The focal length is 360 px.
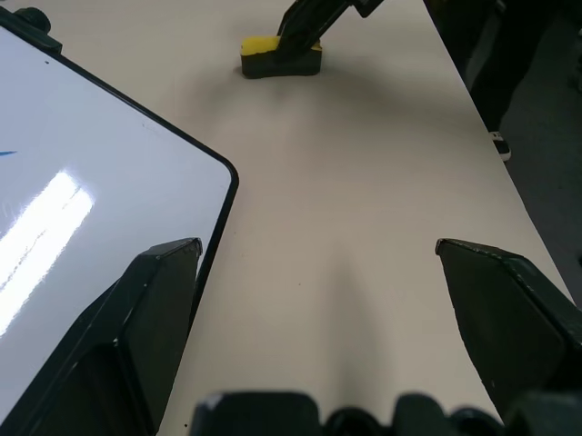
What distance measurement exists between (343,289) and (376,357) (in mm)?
34

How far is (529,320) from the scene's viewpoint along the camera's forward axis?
0.065 meters

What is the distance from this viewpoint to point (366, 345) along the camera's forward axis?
0.493 feet

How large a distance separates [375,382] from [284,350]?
38mm

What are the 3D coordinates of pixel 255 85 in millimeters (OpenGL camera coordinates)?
(-29, 109, -293)

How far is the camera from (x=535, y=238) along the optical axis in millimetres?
199

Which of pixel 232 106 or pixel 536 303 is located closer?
pixel 536 303

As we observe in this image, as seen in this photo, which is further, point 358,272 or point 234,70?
point 234,70

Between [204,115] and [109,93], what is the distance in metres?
0.075

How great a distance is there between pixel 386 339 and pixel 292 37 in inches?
9.22

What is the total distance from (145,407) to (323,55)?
12.92 inches

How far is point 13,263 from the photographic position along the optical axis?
124mm

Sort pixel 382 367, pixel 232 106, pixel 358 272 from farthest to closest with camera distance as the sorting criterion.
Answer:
1. pixel 232 106
2. pixel 358 272
3. pixel 382 367

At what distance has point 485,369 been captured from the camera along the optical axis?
0.257 ft

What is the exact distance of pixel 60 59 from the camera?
183 mm

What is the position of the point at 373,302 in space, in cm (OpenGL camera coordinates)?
(3.8, -3.8, -16.5)

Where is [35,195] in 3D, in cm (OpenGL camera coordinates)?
(-10.1, 0.9, -14.1)

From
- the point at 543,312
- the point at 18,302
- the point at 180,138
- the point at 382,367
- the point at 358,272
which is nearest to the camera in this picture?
the point at 543,312

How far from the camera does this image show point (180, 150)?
0.663ft

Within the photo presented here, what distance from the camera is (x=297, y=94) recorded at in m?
0.286

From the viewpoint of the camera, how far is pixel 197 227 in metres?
0.178

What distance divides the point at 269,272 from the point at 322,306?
3.0cm

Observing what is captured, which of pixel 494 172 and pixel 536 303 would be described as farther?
pixel 494 172
